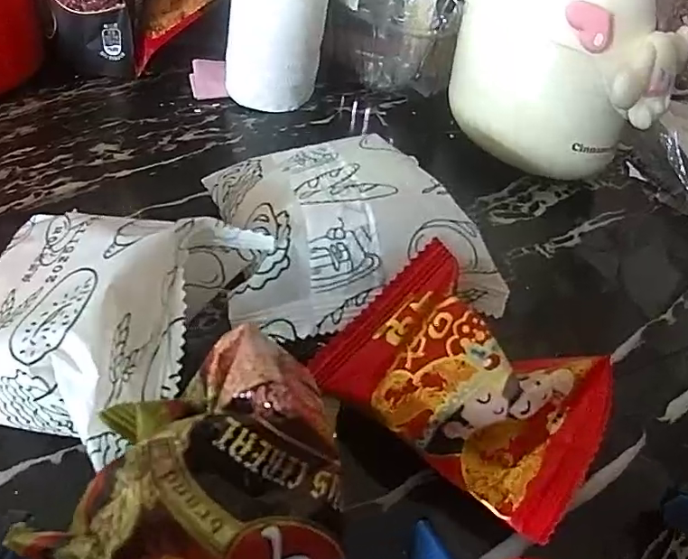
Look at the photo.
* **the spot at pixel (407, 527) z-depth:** 5.5 in
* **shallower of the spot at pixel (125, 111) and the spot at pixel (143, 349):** the spot at pixel (143, 349)
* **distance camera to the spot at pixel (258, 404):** 3.5 in
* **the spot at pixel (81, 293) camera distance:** 4.6 in
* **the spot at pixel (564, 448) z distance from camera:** 5.4 in
